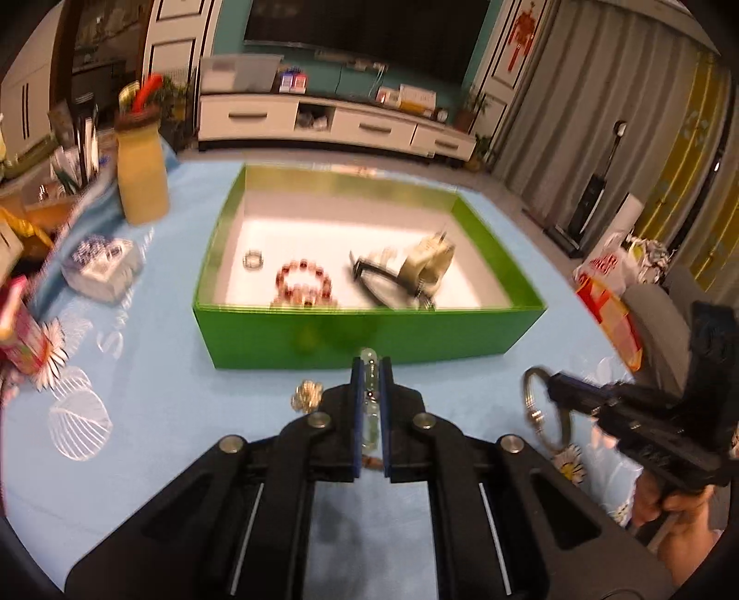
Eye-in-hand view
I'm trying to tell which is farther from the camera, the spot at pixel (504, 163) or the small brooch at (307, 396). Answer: The spot at pixel (504, 163)
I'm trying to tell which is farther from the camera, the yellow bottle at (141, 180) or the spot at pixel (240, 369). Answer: The yellow bottle at (141, 180)
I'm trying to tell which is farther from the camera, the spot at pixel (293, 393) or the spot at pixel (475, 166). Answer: The spot at pixel (475, 166)
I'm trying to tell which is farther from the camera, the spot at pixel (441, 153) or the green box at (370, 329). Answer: The spot at pixel (441, 153)
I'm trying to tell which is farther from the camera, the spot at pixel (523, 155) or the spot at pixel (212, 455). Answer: The spot at pixel (523, 155)
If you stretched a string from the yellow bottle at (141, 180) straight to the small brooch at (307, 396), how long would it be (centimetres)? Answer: 31 centimeters
